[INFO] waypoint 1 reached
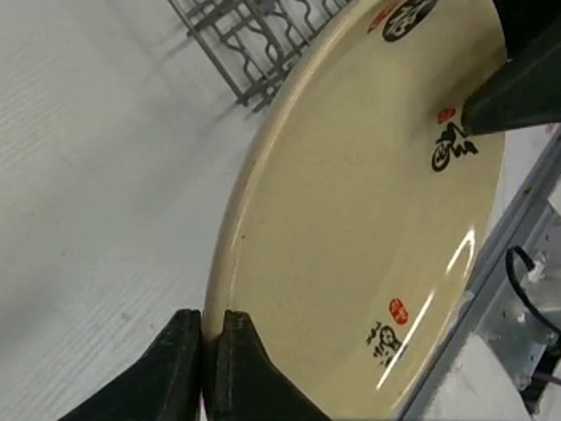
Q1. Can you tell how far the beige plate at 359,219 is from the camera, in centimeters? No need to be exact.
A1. 20 cm

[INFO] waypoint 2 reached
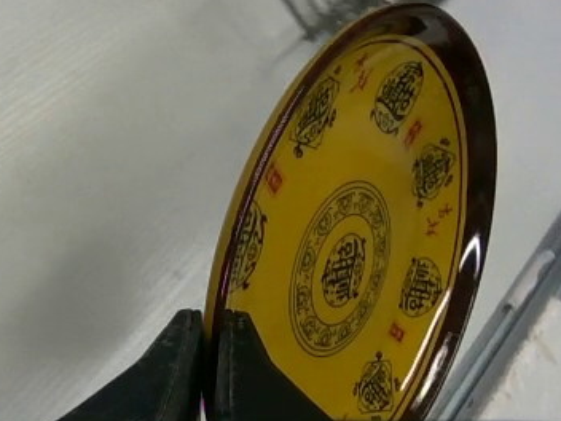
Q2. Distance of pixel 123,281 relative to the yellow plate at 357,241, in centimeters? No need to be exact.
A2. 18 cm

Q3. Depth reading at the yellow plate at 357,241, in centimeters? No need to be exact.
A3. 20 cm

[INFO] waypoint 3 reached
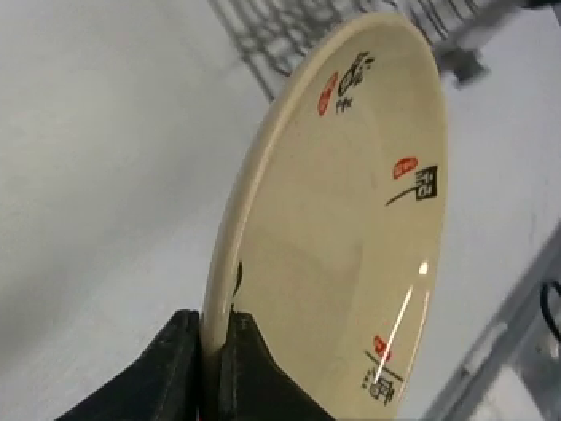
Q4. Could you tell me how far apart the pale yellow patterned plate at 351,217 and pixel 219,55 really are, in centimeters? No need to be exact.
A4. 27 cm

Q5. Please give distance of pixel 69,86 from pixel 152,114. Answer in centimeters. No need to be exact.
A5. 6 cm

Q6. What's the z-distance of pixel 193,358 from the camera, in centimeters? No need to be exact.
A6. 12 cm

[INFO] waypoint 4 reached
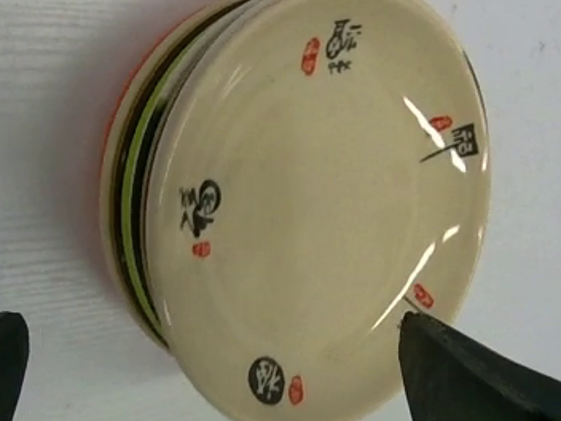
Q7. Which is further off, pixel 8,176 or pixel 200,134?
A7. pixel 8,176

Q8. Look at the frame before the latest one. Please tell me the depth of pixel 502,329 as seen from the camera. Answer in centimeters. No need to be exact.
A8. 60 cm

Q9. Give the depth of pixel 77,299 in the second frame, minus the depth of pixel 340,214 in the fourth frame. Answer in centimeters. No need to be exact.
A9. 9 cm

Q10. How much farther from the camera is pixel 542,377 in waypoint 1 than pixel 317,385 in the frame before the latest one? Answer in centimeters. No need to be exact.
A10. 43 cm

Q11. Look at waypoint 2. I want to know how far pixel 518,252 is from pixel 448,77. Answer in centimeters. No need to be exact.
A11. 37 cm

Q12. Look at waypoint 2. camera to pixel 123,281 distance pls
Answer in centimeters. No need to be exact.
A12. 34 cm

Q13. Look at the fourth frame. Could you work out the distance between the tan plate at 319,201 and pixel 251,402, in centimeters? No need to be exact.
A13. 7 cm

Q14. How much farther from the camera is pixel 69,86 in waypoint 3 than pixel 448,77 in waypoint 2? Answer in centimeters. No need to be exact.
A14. 18 cm

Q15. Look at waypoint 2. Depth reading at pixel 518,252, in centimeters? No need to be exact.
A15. 53 cm

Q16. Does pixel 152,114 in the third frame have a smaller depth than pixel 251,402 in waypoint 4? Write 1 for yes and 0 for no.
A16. 0

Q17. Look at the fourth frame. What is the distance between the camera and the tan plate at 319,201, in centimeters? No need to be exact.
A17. 23 cm

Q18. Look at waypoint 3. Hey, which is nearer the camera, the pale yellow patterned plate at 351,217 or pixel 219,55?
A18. the pale yellow patterned plate at 351,217

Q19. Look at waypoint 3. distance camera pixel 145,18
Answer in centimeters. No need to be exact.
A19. 42 cm

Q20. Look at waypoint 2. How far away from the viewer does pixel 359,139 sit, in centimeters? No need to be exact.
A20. 18 cm

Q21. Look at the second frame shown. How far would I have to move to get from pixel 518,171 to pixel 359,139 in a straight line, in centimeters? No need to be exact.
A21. 40 cm

